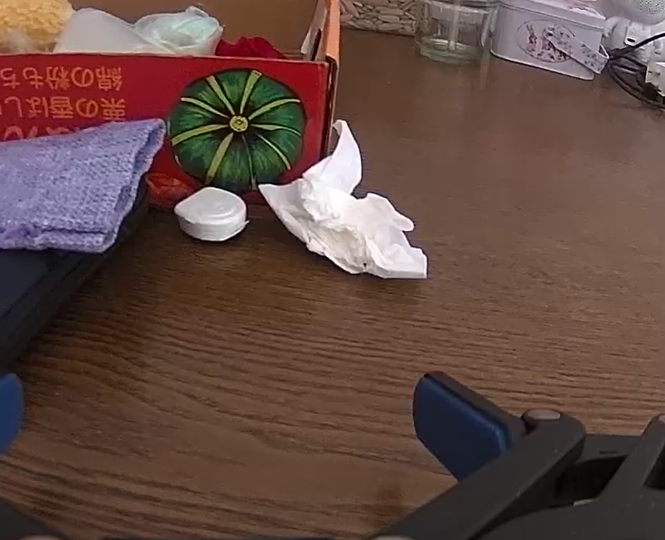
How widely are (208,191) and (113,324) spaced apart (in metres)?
0.078

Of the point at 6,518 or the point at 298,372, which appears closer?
the point at 6,518

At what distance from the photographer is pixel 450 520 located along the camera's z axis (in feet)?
0.220

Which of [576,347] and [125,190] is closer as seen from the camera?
[125,190]

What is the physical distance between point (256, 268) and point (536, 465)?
0.556 feet

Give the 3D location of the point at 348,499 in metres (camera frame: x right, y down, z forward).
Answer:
(0.006, 0.063, 0.159)

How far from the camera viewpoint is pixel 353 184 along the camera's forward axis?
0.850 feet

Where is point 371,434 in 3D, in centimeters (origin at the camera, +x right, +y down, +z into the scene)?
(1.3, 4.9, 17.8)

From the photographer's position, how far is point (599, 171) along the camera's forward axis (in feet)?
1.146

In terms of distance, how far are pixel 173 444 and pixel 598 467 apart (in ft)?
0.393

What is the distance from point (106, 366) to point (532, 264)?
0.182 meters

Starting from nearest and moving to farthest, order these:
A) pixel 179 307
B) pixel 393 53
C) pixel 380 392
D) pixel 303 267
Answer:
pixel 380 392 → pixel 179 307 → pixel 303 267 → pixel 393 53

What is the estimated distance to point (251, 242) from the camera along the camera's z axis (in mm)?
249

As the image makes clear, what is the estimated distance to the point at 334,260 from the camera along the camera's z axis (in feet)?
0.774

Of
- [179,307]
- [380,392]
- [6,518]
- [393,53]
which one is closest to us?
[6,518]

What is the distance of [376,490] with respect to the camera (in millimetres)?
163

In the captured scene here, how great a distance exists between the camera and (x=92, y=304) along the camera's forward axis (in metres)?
0.206

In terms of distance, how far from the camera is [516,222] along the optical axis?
28.7 centimetres

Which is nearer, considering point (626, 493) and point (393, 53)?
point (626, 493)

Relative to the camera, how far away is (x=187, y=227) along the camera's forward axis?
23.9cm

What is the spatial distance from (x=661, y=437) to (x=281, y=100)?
19.5 centimetres

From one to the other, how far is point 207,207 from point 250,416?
98 mm

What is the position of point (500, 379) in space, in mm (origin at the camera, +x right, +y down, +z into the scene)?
(59, 38, 203)
